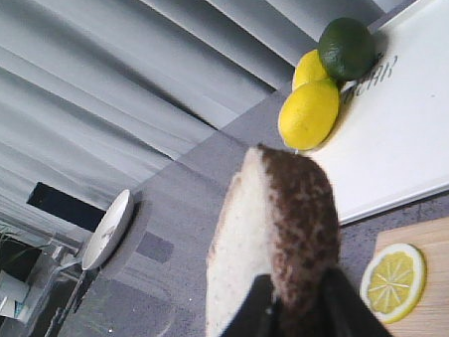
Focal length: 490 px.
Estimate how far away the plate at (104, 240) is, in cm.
112.6
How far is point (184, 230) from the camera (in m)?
0.818
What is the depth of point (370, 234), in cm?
42.4
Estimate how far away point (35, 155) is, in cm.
132.4
